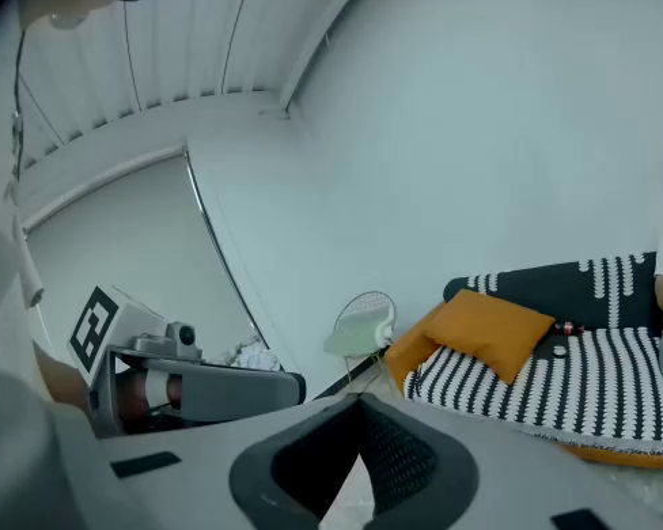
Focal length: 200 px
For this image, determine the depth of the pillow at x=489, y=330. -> Its depth is about 27.1 inches.
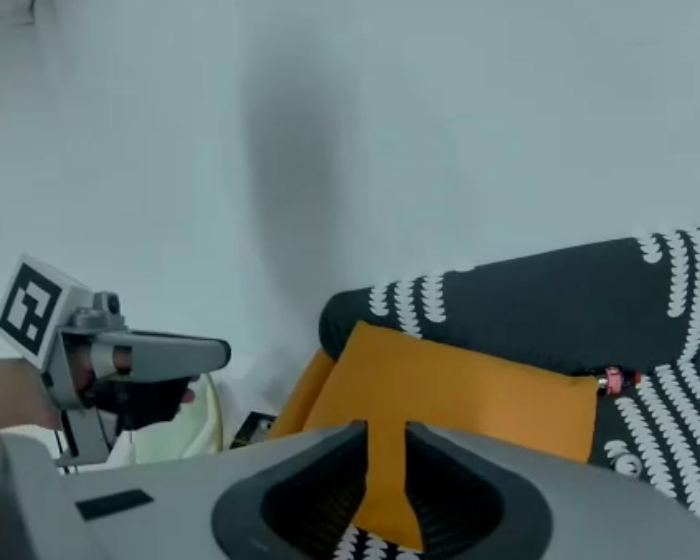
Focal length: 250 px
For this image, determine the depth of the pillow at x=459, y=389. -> Its depth is about 15.0 inches.
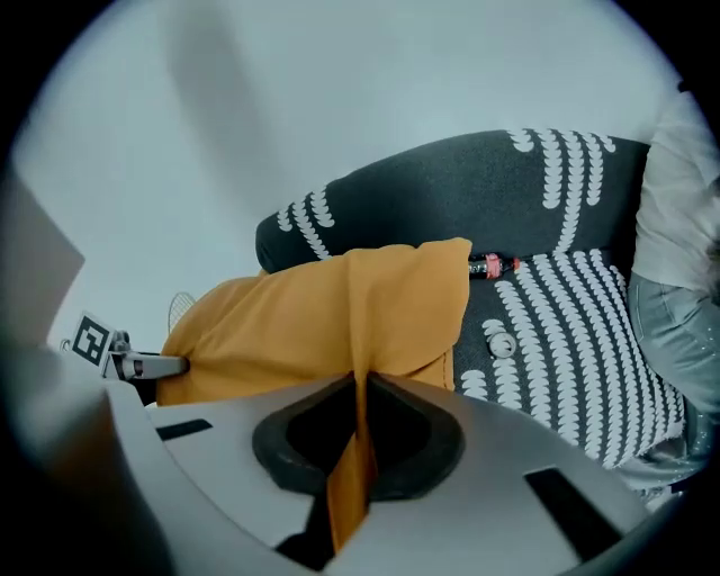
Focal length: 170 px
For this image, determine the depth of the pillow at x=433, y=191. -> Its depth is about 12.1 inches.
